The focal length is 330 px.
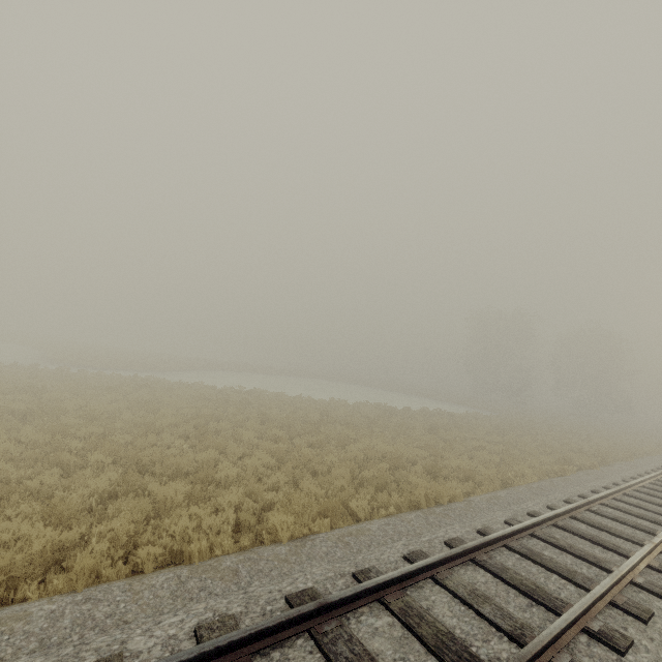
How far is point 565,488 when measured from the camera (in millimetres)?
10812

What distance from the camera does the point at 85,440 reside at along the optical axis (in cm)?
989

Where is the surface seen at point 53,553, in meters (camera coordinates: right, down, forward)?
(-4.49, 3.61, 5.36)

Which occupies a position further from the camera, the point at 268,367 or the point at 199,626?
the point at 268,367

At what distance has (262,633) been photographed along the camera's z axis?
3361 millimetres

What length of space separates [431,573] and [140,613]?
3.87 m

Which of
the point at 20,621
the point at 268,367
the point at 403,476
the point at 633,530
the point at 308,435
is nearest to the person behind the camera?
the point at 20,621

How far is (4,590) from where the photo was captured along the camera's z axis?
14.3 feet

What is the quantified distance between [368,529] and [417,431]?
11966 mm

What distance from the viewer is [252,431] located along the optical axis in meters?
12.8

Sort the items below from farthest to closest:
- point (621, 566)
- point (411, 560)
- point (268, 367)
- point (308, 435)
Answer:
point (268, 367)
point (308, 435)
point (621, 566)
point (411, 560)

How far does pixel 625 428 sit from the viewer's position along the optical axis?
3500 cm

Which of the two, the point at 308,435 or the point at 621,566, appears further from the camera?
the point at 308,435

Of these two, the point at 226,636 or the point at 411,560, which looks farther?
the point at 411,560

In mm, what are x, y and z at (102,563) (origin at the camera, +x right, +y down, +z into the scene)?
(-3373, 3434, 4895)

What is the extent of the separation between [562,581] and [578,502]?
4.19 meters

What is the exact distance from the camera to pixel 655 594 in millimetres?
5270

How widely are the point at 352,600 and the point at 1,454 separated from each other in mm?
8883

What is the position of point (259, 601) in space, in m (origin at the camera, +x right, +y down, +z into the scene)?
(-0.88, 3.29, 4.03)

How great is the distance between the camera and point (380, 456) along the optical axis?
11727mm
